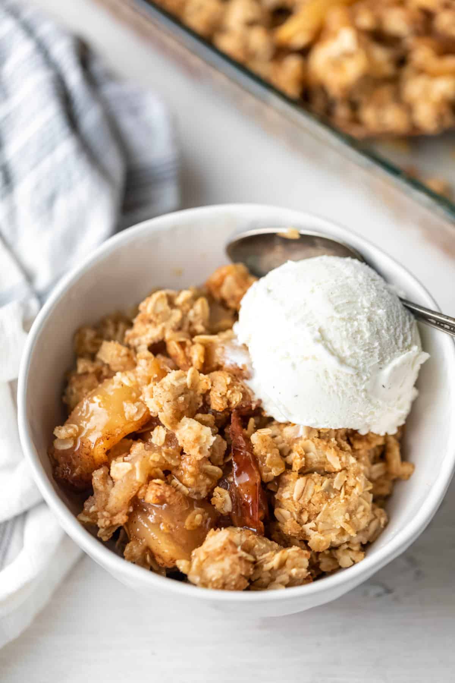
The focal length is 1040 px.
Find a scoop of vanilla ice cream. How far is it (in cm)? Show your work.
Position in the image: (331, 346)
Endpoints: (254, 283), (408, 410)
Size in the image = √((408 − 254)² + (410 − 283)²) = 200 px
Actual size ≈ 5.8 cm
Distance = focal length × actual size / size in the image = 1040 × 5.8 / 200 = 30.2 cm
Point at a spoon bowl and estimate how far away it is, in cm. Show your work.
Position in the image: (283, 248)
Endpoints: (226, 249), (355, 249)
Size in the image = 355 − 226 = 129 px
Actual size ≈ 4.2 cm
Distance = focal length × actual size / size in the image = 1040 × 4.2 / 129 = 33.9 cm
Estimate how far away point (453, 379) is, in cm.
30.3
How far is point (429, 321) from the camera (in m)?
0.310
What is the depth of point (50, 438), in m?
0.310
